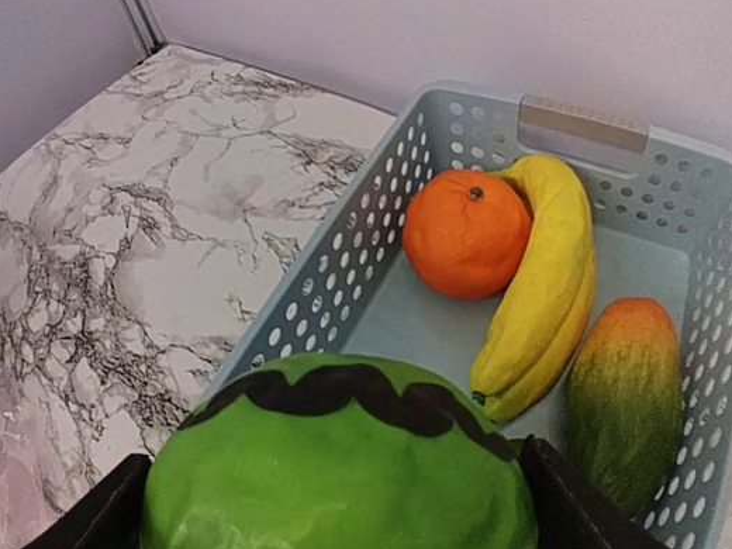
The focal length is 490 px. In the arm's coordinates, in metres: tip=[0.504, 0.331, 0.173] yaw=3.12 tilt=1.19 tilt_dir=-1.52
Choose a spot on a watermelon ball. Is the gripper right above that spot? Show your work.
Watermelon ball: pixel (335, 486)
Going straight down, the gripper lands at: (329, 481)
Offset right in the image ≈ 0.008 m
Offset up in the image ≈ -0.009 m
Image right, in the arm's axes = (cos(yaw), sin(yaw)) = (cos(3.12), sin(3.12)) = (-1.000, 0.022)
Image up, in the arm's axes = (-sin(yaw), cos(yaw)) = (-0.022, -1.000)
Move = offset right × image right + offset up × image up = 0.008 × (-1.000, 0.022) + (-0.009) × (-0.022, -1.000) = (-0.008, 0.009) m
Target = tip + move = (0.504, 0.331) + (-0.008, 0.009) = (0.496, 0.340) m
Length of the move = √((-0.008)² + 0.009²) = 0.012 m
Lined up (within 0.02 m)? 0.012 < 0.02, so yes
